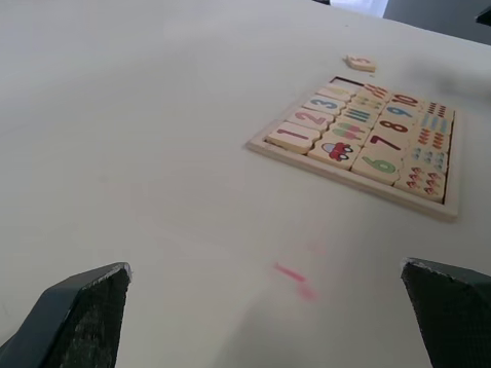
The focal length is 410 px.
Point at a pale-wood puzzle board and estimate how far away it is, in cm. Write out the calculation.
Location: (385, 142)
Edges: (292, 106), (459, 167)
Apparent size = sqrt((459 - 292)^2 + (167 - 106)^2) = 178 px
Actual size: about 12.6 cm
Depth = focal length * actual size / apparent size = 410 * 12.6 / 178 = 29.0 cm
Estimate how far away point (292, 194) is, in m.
0.222
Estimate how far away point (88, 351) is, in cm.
7.5
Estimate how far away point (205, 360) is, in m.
0.134
